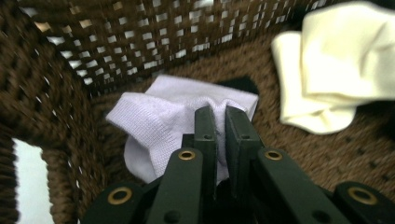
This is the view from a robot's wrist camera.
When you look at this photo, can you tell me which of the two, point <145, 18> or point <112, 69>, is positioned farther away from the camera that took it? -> point <112, 69>
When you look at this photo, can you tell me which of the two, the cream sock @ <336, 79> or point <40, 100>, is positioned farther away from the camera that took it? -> cream sock @ <336, 79>
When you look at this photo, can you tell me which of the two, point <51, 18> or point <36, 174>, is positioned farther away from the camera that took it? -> point <36, 174>
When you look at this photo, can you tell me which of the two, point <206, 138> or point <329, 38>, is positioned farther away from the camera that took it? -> point <329, 38>
